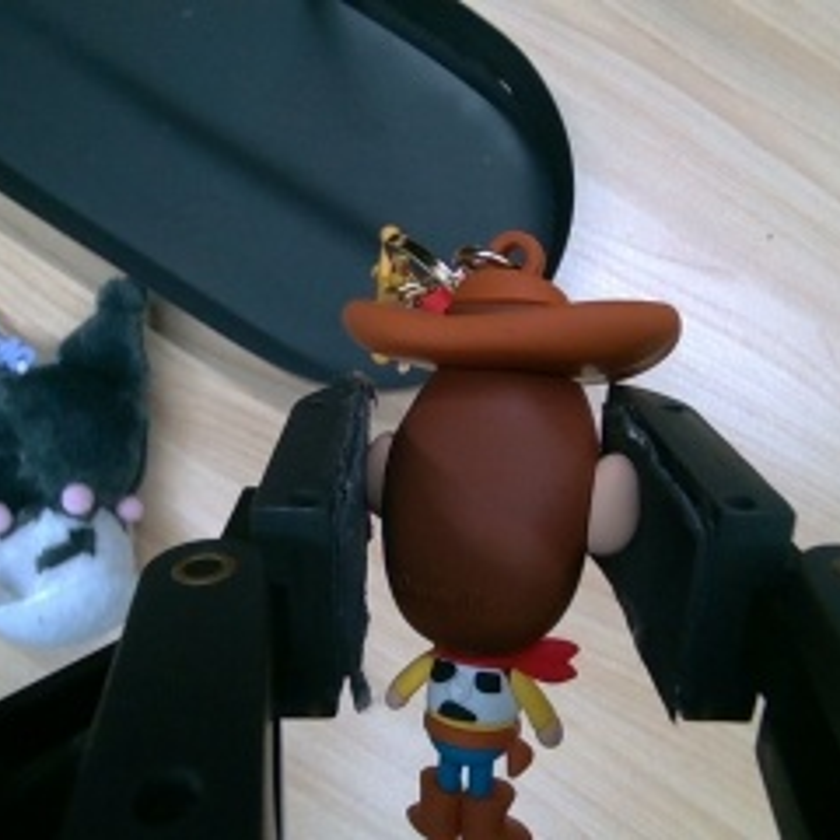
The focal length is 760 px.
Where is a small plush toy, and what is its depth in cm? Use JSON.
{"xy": [33, 428], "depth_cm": 25.4}
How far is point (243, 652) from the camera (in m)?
0.061
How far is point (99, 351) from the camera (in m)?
0.273
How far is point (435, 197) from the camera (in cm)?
30.9
